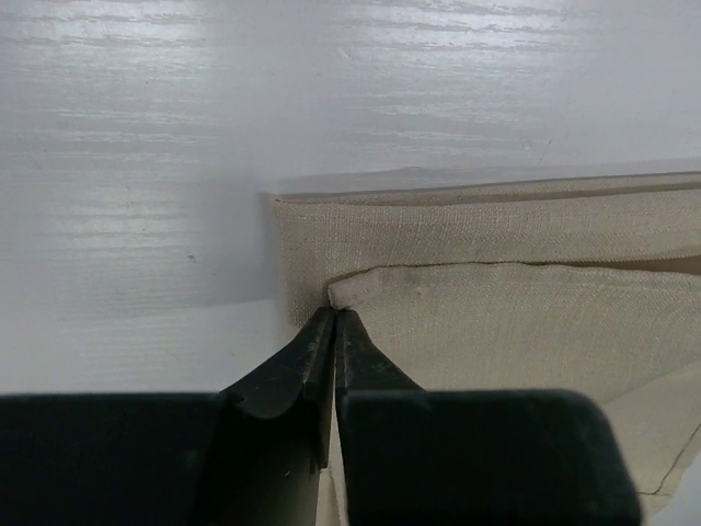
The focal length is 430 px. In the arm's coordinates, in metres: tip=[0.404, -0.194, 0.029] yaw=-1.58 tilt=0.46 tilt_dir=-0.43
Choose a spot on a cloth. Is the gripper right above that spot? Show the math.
Cloth: pixel (546, 284)
Spot straight below the gripper: (331, 297)
Gap right in the image ≈ 0.082 m
Gap up in the image ≈ 0.002 m
Image right, in the arm's axes = (cos(yaw), sin(yaw)) = (cos(-1.58), sin(-1.58)) = (-0.009, -1.000)
Image up, in the arm's axes = (-sin(yaw), cos(yaw)) = (1.000, -0.009)
Move = gap right · image right + gap up · image up = 0.082 · (-0.009, -1.000) + 0.002 · (1.000, -0.009) = (0.001, -0.082) m
New position = tip + move = (0.404, -0.194) + (0.001, -0.082) = (0.405, -0.276) m
Distance to move = √(0.001² + (-0.082)²) = 0.082 m
Lined up (within 0.02 m)? 0.082 ≥ 0.02, so no
